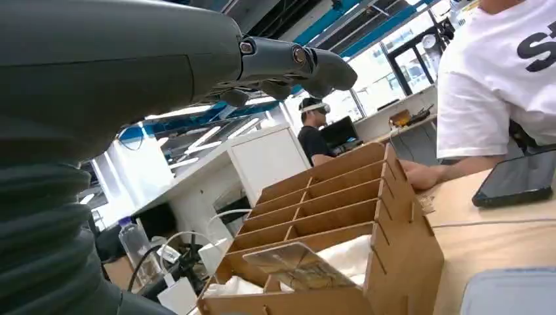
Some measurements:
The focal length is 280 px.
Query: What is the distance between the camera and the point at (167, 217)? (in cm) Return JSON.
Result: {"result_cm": 99.7}
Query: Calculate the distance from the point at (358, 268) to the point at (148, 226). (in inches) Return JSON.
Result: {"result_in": 36.1}
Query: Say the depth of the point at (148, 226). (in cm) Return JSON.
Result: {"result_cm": 95.0}
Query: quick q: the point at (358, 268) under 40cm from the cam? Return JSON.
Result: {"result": true}
